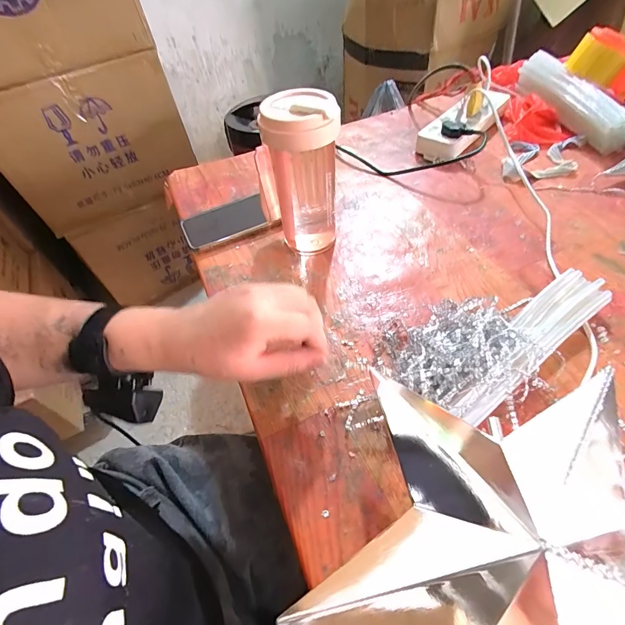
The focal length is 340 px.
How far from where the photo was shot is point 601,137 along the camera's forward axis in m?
0.533

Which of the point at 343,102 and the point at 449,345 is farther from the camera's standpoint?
the point at 343,102

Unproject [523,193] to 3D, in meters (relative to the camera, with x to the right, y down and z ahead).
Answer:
(0.312, -0.176, 0.508)

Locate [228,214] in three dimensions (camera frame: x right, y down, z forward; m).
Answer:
(-0.132, -0.155, 0.543)

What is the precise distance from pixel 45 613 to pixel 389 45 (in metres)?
2.099

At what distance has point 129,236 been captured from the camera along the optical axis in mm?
1349

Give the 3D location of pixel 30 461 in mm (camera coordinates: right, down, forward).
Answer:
(-128, 68, 156)

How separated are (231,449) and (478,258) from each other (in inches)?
15.31

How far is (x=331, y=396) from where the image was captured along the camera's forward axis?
12.99 inches

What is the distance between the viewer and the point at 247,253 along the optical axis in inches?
19.06

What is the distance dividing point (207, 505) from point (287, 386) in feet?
0.534

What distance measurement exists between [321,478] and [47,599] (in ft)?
0.632

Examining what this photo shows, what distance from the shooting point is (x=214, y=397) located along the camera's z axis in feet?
4.018

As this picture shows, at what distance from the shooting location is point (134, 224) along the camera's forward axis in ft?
4.391

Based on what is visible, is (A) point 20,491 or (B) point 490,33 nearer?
(A) point 20,491

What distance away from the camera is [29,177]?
3.629 ft

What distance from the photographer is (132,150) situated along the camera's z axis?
119.2 cm

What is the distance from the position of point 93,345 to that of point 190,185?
0.421 meters

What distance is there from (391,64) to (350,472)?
6.437 ft

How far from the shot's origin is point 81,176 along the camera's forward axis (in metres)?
1.171

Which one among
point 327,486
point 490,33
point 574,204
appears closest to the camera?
point 327,486

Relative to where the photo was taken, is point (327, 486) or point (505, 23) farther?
point (505, 23)

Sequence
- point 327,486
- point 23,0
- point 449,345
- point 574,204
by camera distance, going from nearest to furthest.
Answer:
1. point 327,486
2. point 449,345
3. point 574,204
4. point 23,0
